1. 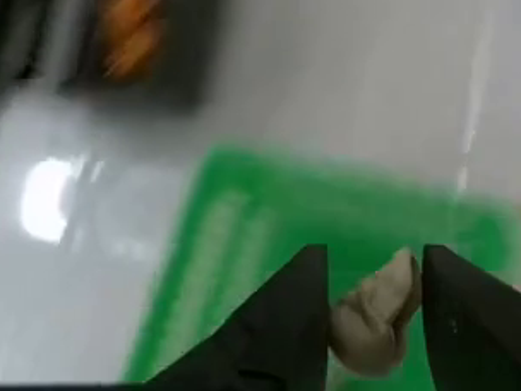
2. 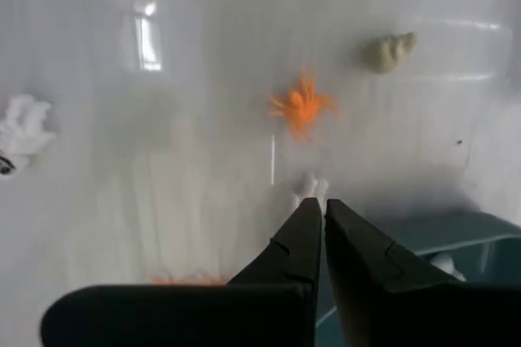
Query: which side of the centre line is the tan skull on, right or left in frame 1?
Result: right
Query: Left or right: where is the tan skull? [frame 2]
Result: right
